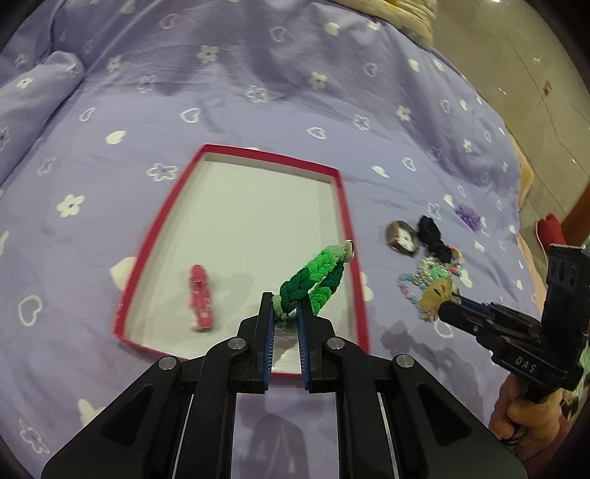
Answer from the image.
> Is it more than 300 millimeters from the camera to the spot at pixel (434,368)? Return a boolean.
False
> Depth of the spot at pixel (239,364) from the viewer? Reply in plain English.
Around 73 millimeters.
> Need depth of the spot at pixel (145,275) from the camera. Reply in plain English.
I'd say 187 millimeters.
